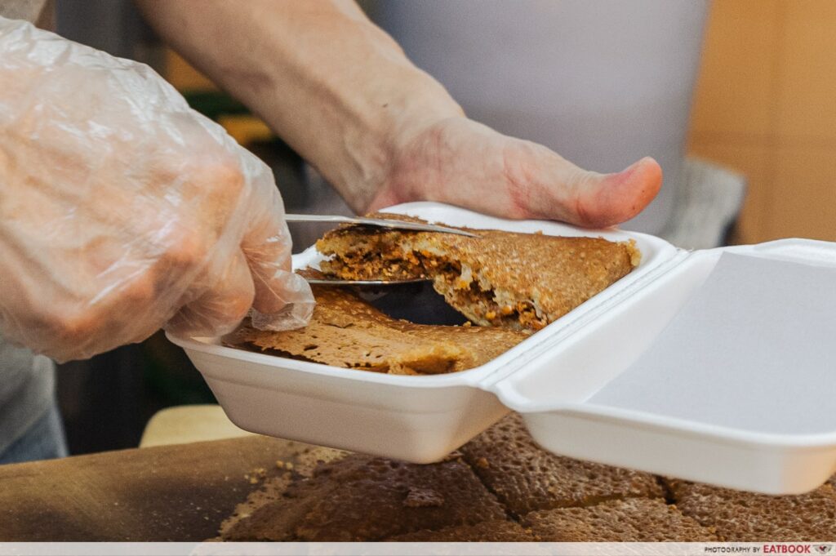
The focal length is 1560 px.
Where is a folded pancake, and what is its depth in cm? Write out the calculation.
Location: (485, 269)
Edges: (317, 246), (625, 274)
Size in the image = √((625 − 317)² + (274 − 246)²) = 309 px
Physical size ≈ 12.0 cm
Depth = focal length × physical size / size in the image = 1560 × 12.0 / 309 = 60.6 cm
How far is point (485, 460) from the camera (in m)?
0.618
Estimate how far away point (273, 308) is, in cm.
54.6
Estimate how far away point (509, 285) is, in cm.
58.9
